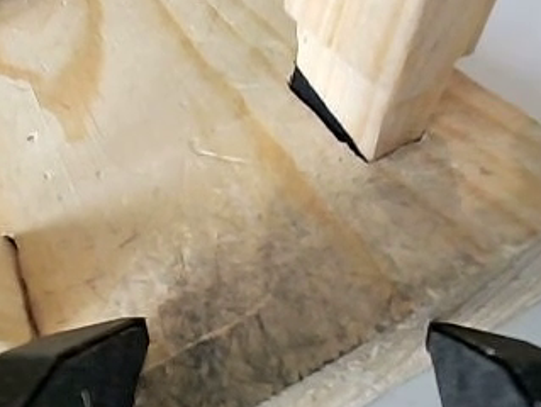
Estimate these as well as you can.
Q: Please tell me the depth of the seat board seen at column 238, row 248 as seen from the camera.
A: 110 mm
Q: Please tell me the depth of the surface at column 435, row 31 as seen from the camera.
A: 94 mm
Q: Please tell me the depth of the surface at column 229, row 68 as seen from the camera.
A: 158 mm
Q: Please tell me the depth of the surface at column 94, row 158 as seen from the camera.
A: 144 mm
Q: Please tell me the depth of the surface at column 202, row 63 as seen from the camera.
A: 163 mm
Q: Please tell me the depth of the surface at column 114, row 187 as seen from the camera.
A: 134 mm
